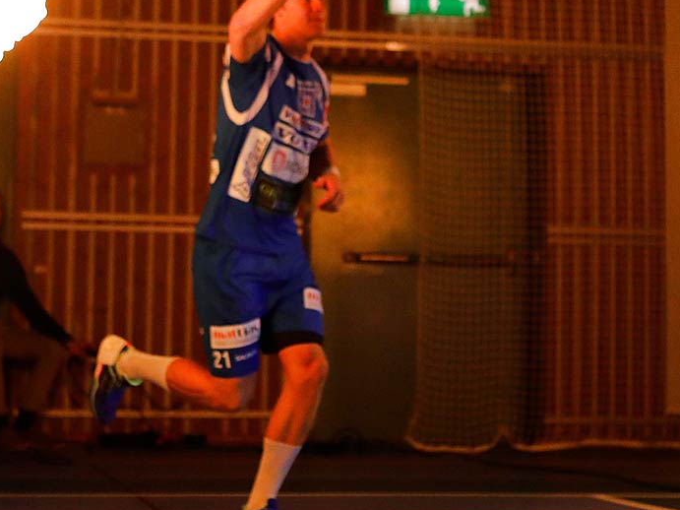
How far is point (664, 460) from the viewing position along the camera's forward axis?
11.9 meters

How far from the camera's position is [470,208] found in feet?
41.5

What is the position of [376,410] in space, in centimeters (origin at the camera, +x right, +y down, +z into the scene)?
(26, 113, 1250)

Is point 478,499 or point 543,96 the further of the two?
point 543,96

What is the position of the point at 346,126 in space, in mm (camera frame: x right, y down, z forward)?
(52, -953, 12500)

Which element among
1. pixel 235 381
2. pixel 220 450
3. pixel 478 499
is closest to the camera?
pixel 235 381

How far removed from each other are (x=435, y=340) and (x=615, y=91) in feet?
7.63

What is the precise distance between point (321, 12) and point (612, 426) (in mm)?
6651

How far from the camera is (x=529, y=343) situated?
41.5ft

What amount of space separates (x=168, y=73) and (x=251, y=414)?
2.49 m

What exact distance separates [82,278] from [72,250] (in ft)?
0.67

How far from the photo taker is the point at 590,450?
12506 mm

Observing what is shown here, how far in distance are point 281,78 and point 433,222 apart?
5919 mm

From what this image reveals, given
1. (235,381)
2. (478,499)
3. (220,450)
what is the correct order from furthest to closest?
(220,450) → (478,499) → (235,381)

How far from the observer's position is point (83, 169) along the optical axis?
1174 cm

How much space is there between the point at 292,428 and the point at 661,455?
248 inches

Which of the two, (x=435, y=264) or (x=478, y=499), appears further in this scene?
(x=435, y=264)

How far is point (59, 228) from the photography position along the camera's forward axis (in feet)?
38.3

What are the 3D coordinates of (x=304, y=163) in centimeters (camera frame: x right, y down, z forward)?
(-14, -36, 675)

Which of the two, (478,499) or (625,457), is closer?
(478,499)

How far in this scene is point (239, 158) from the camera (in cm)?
665

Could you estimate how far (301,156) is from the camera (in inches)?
265

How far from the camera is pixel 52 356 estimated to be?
415 inches
